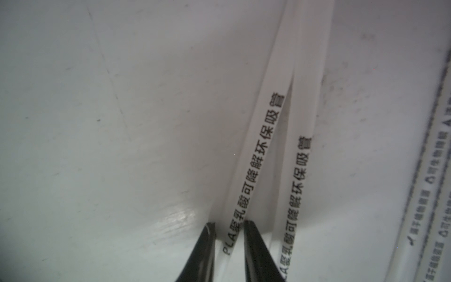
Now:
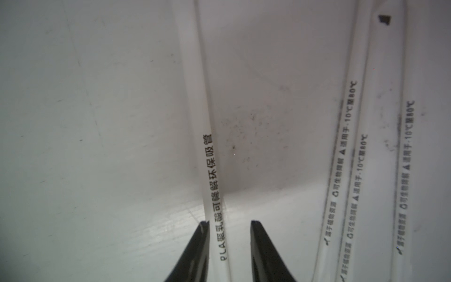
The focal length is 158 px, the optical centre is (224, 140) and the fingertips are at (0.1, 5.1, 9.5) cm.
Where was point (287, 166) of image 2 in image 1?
[364, 145]
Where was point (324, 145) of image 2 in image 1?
[417, 116]
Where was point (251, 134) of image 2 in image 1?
[319, 103]
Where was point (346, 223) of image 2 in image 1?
[437, 218]
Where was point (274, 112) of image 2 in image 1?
[351, 71]
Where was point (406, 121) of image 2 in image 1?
out of view
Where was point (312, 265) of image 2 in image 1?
[384, 268]
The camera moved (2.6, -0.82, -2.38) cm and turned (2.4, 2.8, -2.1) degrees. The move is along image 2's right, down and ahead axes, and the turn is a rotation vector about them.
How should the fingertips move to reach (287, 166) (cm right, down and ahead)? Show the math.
Same point in image 1: (364, 145)
Lens distortion: small
Without the rotation = (364, 145) rotated by (-2.4, -2.8, 2.1) degrees = (351, 156)
Shift in x = 351 - 287 = 64 px
Pixels from centre = 351 - 224 = 127 px
Depth = (focal length * move right - pixels from centre * move ahead) / shift = (158 * 2.6 - 127 * (-2.38)) / 64 = (410.8 - (-302.26)) / 64 = 713.06 / 64 = 11.1 cm
Right of the camera = (x - centre x) * depth / focal length = (287 - 224) * 11.1 / 158 = 4.4 cm
Down from the camera = (y - centre y) * depth / focal length = (166 - 140) * 11.1 / 158 = 1.8 cm
Offset = (right, down, depth) - fingertips = (4.4, 1.8, 11.1) - (0.1, 5.1, 9.5) = (4.3, -3.3, 1.6) cm
Between the fingers? no
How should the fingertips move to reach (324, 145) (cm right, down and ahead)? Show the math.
Same point in image 1: (417, 116)
Lens distortion: small
Without the rotation = (417, 116) rotated by (-2.4, -2.8, 2.1) degrees = (399, 130)
Shift in x = 399 - 324 = 75 px
Pixels from centre = 399 - 224 = 175 px
Depth = (focal length * move right - pixels from centre * move ahead) / shift = (158 * 2.6 - 175 * (-2.38)) / 75 = (410.8 - (-416.5)) / 75 = 827.3 / 75 = 11.0 cm
Right of the camera = (x - centre x) * depth / focal length = (324 - 224) * 11.0 / 158 = 7.0 cm
Down from the camera = (y - centre y) * depth / focal length = (145 - 140) * 11.0 / 158 = 0.3 cm
Offset = (right, down, depth) - fingertips = (7.0, 0.3, 11.0) - (0.1, 5.1, 9.5) = (6.9, -4.8, 1.5) cm
Between the fingers? no
